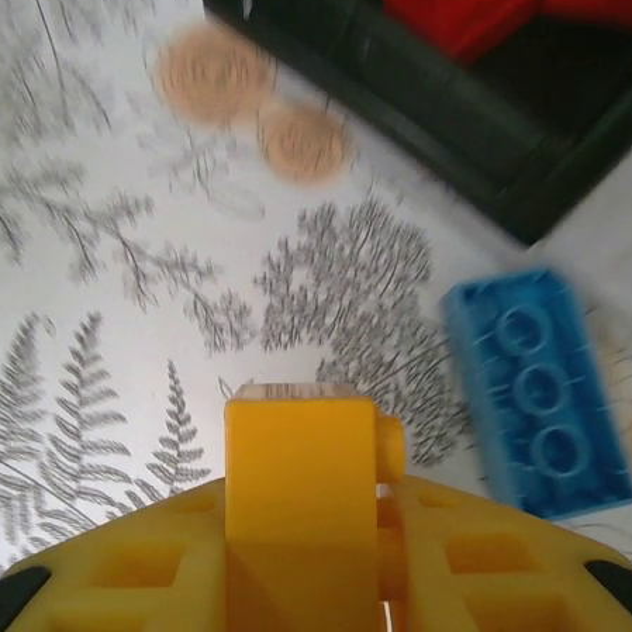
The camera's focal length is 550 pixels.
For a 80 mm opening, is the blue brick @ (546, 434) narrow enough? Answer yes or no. Yes.
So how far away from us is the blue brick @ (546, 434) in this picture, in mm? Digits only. 141
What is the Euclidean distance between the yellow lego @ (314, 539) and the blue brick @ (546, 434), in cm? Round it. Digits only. 9
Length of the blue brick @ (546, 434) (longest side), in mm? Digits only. 63
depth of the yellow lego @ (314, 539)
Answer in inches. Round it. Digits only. 3
